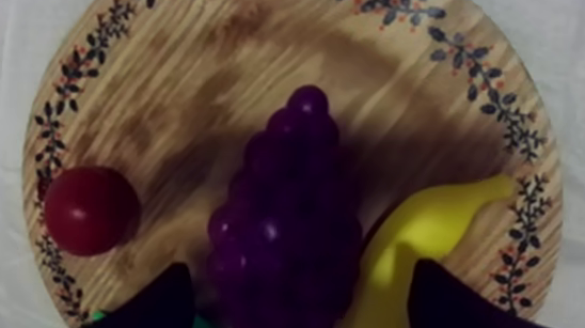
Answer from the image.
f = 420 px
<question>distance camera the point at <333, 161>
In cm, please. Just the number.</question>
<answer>18</answer>
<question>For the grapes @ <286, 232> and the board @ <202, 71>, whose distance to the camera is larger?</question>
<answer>board</answer>
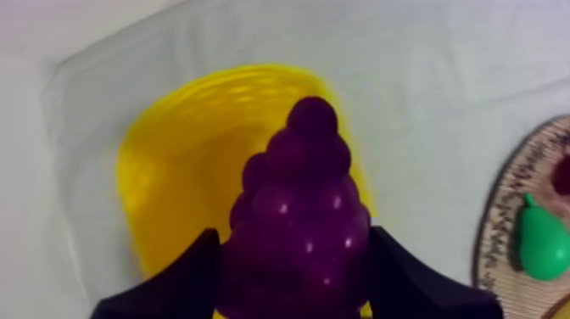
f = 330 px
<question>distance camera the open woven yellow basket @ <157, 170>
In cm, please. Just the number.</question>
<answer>30</answer>
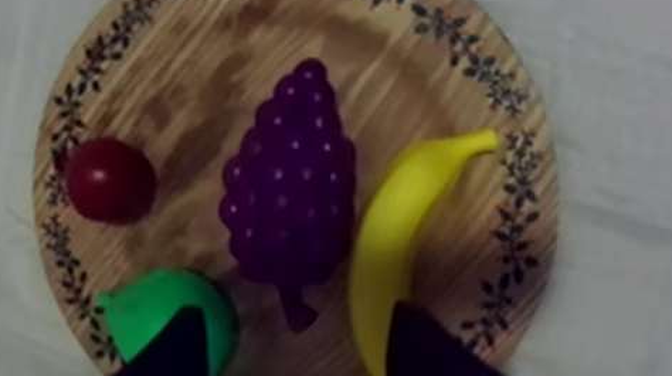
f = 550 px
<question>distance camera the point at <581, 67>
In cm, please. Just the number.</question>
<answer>29</answer>
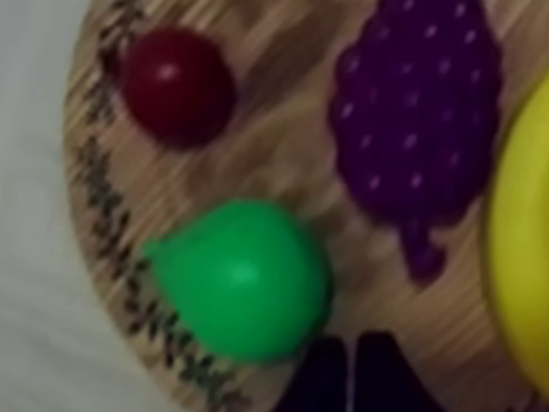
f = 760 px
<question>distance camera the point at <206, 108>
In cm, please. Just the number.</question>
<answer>34</answer>
